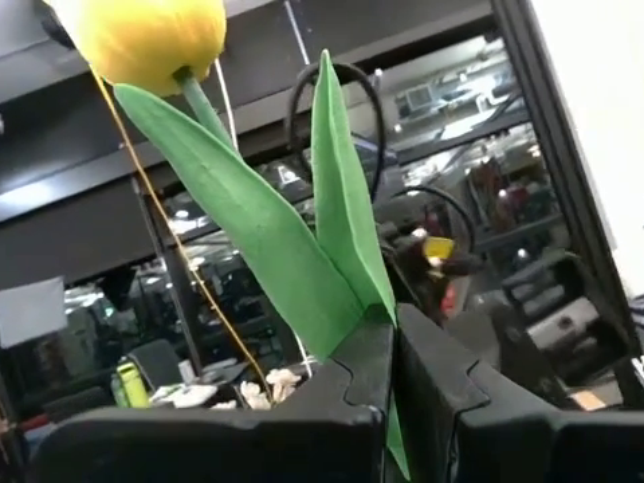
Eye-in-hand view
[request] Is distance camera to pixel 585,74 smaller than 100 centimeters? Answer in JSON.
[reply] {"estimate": false}
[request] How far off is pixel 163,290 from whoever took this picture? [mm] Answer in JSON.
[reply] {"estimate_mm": 3167}
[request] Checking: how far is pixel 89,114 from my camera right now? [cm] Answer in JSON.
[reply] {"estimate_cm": 310.2}
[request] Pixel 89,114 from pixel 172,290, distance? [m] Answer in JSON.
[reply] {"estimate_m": 1.337}
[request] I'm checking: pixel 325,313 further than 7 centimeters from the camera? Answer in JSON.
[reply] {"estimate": true}
